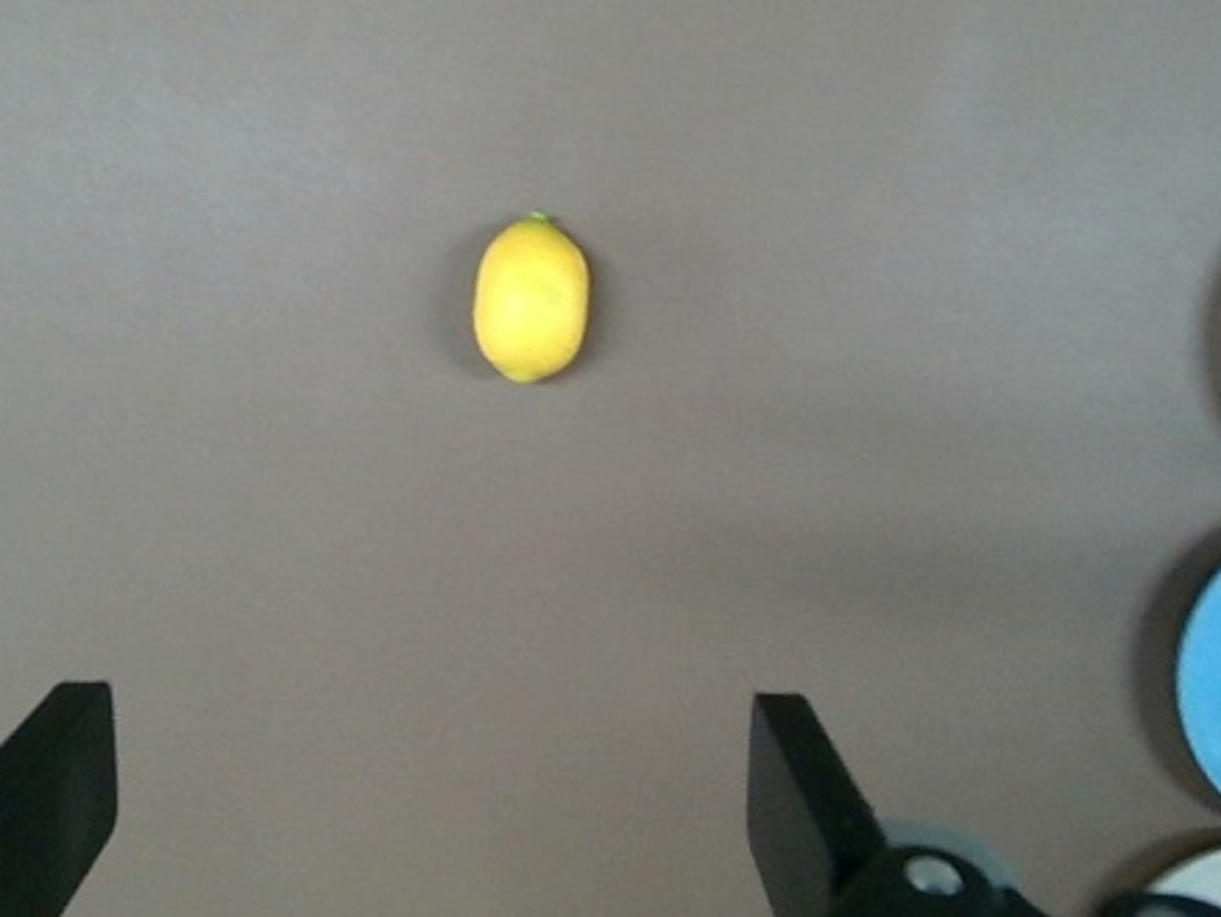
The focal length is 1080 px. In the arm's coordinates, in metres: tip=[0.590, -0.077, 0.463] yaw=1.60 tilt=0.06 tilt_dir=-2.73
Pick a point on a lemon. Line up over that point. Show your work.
Lemon: at (533, 282)
Going straight down, the gripper lands at: (505, 420)
Offset right in the image ≈ 0.018 m
Offset up in the image ≈ 0.078 m
Image right, in the arm's axes = (cos(yaw), sin(yaw)) = (cos(1.60), sin(1.60)) = (-0.029, 1.000)
Image up, in the arm's axes = (-sin(yaw), cos(yaw)) = (-1.000, -0.029)
Move = offset right × image right + offset up × image up = 0.018 × (-0.029, 1.000) + 0.078 × (-1.000, -0.029) = (-0.079, 0.016) m
Goal = tip + move = (0.590, -0.077) + (-0.079, 0.016) = (0.511, -0.061) m
Length of the move = √((-0.079)² + 0.016²) = 0.081 m
Already lined up (within 0.02 m)? 0.081 ≥ 0.02, so no
